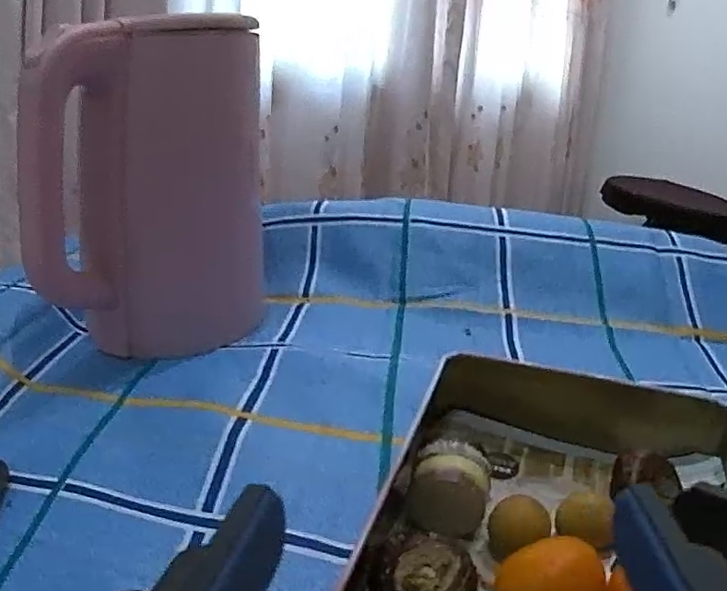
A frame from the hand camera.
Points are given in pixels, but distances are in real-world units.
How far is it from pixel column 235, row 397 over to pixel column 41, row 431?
Approx. 4.5 inches.
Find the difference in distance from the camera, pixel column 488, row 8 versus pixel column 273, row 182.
Approx. 13.7 inches.
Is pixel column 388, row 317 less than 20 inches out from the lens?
Yes.
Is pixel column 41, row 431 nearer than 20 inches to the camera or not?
Yes.
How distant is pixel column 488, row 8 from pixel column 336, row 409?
Approx. 64.9 inches.
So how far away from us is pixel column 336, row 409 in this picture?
Approx. 11.7 inches.
